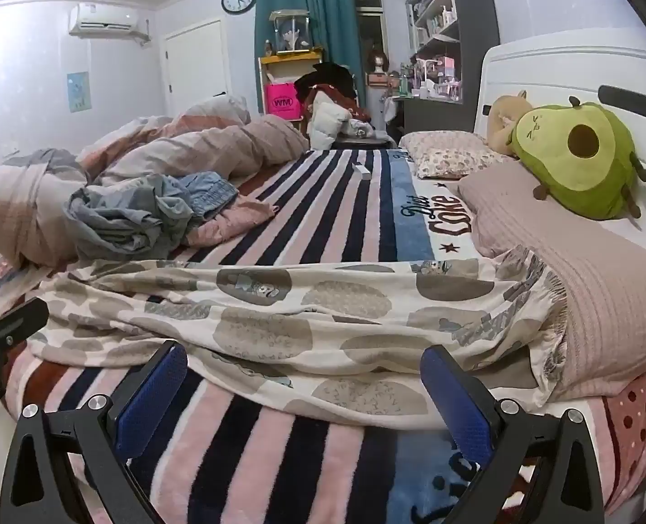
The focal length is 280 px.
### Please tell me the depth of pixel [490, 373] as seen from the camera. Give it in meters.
0.237

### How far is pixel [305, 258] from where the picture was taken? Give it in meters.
0.473

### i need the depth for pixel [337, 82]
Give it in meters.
1.818

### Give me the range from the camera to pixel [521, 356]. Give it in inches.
9.2

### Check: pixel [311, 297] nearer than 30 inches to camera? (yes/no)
Yes

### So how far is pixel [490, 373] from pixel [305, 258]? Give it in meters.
0.336

